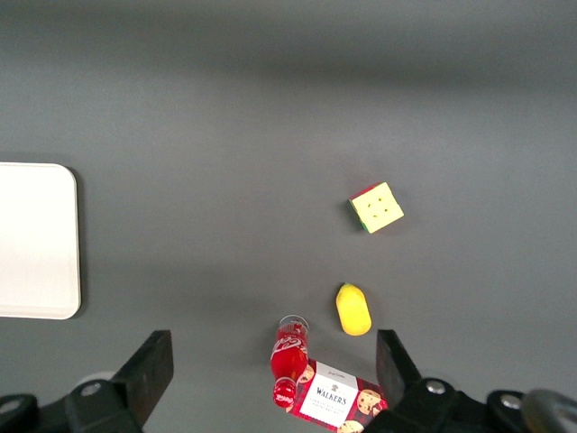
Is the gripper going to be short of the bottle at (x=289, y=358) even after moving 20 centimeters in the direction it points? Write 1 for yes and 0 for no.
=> 1
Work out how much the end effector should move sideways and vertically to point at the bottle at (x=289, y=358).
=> Right by 0.4 centimeters and down by 17.4 centimeters
